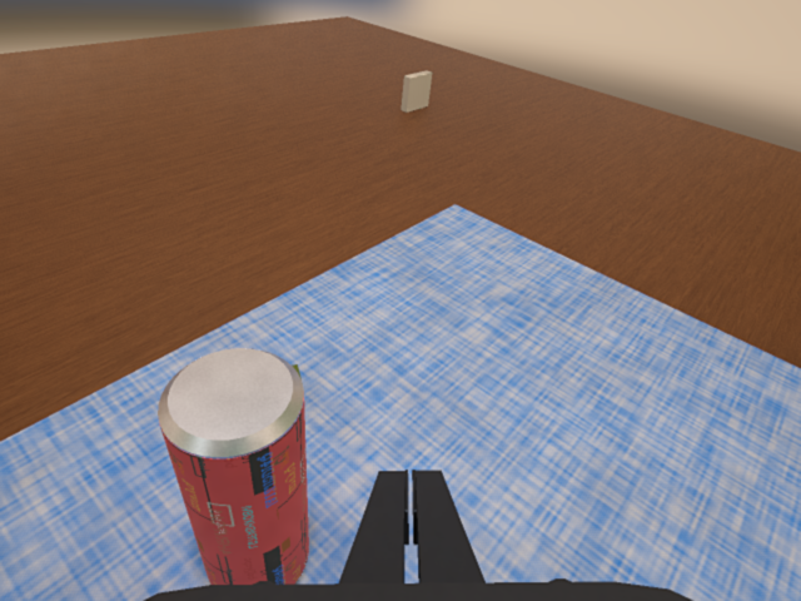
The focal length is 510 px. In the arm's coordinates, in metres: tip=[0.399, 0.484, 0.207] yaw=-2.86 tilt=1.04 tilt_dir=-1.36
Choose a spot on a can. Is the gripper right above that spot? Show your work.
Can: pixel (240, 463)
Going straight down, the gripper lands: below the image
Offset right in the image ≈ -0.054 m
Offset up in the image ≈ 0.035 m
Image right, in the arm's axes = (cos(yaw), sin(yaw)) = (cos(-2.86), sin(-2.86)) = (-0.961, -0.278)
Image up, in the arm's axes = (-sin(yaw), cos(yaw)) = (0.278, -0.961)
Move = offset right × image right + offset up × image up = -0.054 × (-0.961, -0.278) + 0.035 × (0.278, -0.961) = (0.062, -0.019) m
Goal = tip + move = (0.399, 0.484) + (0.062, -0.019) = (0.461, 0.465) m
Distance to move = √(0.062² + (-0.019)²) = 0.065 m
Lined up (within 0.02 m)? 0.065 ≥ 0.02, so no
